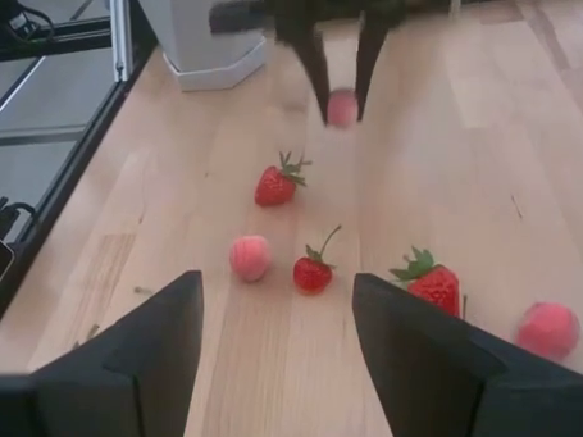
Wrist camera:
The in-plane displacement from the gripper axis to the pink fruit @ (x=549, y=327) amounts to 15.9 centimeters right and 7.5 centimeters down.
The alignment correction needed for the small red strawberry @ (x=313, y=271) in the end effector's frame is 3.8 centimeters right and 7.3 centimeters down.
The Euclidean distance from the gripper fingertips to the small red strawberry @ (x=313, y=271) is 18.5 centimeters.
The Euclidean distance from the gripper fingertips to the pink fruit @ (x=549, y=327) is 20.2 centimeters.
